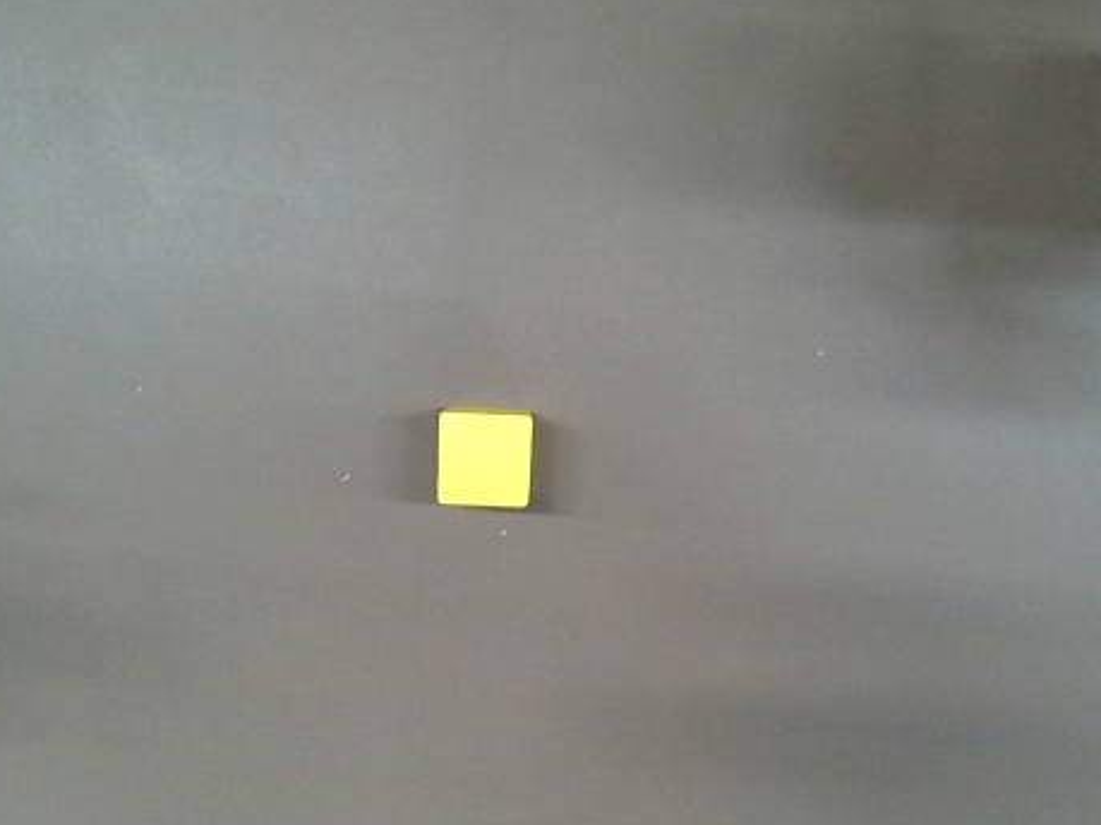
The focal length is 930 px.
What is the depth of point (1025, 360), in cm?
53.4
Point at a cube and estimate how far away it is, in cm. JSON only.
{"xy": [485, 459], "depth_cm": 50.3}
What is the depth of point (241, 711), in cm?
58.7
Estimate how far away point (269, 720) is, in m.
0.588
